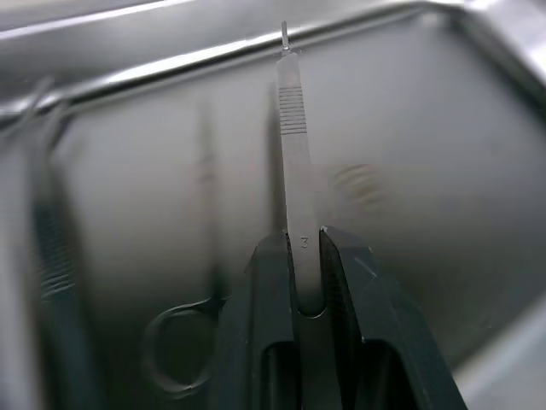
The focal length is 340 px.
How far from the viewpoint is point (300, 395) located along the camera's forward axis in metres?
0.061

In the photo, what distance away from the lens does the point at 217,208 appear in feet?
0.427

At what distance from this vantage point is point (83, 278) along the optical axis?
0.106 metres

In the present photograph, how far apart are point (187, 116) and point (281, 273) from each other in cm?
10.6

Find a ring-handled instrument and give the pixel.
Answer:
(175, 363)

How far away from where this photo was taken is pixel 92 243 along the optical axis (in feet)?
0.374

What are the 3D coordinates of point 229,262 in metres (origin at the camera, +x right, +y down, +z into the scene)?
(-0.016, 0.020, 0.117)

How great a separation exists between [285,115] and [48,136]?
9.5 centimetres

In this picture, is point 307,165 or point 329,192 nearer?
point 307,165

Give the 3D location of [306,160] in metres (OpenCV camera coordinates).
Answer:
(0.010, -0.014, 0.104)

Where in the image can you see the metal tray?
[444, 171]

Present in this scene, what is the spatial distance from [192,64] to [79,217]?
3.55 inches

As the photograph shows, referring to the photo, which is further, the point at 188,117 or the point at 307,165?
the point at 188,117

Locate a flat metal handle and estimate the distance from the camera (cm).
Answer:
(294,161), 10.4 cm

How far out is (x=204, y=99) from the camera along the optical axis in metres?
0.157

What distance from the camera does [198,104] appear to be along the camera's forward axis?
0.508ft

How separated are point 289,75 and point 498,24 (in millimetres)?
177

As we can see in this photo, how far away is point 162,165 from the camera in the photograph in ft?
0.453

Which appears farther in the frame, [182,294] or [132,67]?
[132,67]

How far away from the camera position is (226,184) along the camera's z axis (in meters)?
0.136
